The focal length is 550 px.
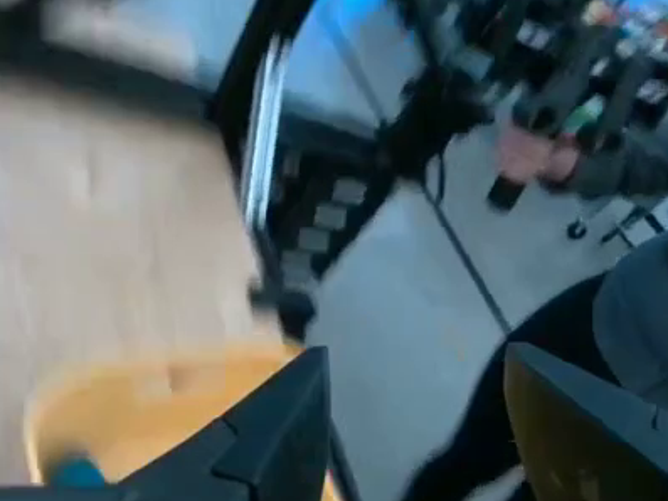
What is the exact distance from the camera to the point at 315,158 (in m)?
0.609

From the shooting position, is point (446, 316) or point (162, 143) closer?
point (162, 143)

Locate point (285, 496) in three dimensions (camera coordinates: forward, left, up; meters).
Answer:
(0.070, 0.006, -0.032)

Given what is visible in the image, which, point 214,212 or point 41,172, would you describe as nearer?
point 41,172

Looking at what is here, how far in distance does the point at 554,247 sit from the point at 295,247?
2744 millimetres

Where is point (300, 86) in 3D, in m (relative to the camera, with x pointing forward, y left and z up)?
(2.727, 0.162, 0.808)

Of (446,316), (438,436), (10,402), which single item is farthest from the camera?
(446,316)

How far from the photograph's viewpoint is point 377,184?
67.1 centimetres

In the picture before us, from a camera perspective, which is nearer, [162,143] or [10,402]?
[10,402]

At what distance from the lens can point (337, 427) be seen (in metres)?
1.427

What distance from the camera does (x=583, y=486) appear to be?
0.073 metres

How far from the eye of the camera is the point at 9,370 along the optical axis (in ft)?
0.972

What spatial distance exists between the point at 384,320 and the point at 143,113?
4.685 feet

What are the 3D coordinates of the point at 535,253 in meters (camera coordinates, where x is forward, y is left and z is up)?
(2.897, -1.097, -0.014)

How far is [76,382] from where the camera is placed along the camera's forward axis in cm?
23.4

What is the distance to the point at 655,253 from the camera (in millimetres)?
630

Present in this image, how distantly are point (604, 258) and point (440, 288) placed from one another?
1.834 m

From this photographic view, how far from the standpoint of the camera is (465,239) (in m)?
2.571

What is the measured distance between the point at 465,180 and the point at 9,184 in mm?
2882

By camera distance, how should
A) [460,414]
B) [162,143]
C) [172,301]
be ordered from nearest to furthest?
[172,301] < [162,143] < [460,414]

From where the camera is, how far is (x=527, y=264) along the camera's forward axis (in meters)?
2.744

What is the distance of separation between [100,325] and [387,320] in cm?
155.5

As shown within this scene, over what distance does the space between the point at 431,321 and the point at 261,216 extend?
1.570 m
